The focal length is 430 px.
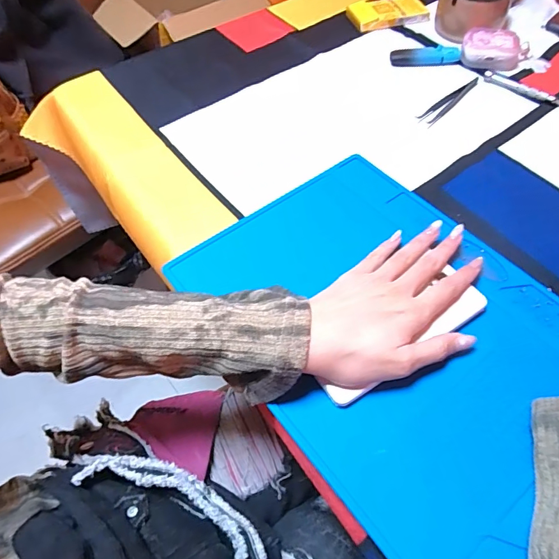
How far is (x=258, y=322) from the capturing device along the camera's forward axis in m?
0.274

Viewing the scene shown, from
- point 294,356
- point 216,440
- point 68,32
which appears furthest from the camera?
point 68,32

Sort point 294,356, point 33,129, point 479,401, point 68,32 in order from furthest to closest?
point 68,32, point 33,129, point 479,401, point 294,356

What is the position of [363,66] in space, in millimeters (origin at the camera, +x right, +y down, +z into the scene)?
(132, -334, 679)

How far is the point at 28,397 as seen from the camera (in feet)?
3.873

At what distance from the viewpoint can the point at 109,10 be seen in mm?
1053

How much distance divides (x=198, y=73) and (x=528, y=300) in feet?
1.483

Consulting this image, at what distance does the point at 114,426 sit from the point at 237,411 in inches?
5.00

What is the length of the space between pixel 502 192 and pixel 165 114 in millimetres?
359

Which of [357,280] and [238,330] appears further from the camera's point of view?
[357,280]

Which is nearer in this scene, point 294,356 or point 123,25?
point 294,356

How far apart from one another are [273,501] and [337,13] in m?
0.643

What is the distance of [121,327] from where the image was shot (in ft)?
0.937

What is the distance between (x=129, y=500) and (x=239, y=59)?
51.4 cm

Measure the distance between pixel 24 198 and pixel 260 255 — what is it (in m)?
0.712

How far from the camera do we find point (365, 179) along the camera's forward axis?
41.3cm

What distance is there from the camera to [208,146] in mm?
746

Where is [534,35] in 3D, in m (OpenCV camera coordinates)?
(0.332, -0.318, 0.561)

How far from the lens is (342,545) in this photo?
398 millimetres

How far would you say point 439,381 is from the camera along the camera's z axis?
0.992 ft

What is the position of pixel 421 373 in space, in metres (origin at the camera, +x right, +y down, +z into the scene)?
(0.099, 0.066, 0.301)

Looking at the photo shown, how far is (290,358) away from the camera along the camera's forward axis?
0.266 metres

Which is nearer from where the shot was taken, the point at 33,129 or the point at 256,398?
the point at 256,398
